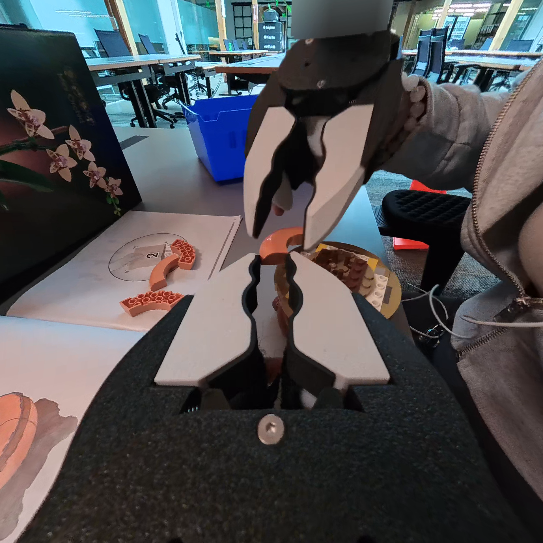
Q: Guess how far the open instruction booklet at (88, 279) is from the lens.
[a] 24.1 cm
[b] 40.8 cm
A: a
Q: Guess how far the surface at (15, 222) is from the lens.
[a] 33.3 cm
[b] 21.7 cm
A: b
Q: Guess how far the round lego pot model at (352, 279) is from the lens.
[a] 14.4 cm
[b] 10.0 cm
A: a
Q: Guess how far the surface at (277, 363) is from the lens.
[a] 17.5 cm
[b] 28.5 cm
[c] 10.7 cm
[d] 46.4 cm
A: a
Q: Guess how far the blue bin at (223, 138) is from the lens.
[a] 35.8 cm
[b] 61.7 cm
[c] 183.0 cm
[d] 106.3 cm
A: a
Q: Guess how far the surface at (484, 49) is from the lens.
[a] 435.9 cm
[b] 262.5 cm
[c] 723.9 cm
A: a
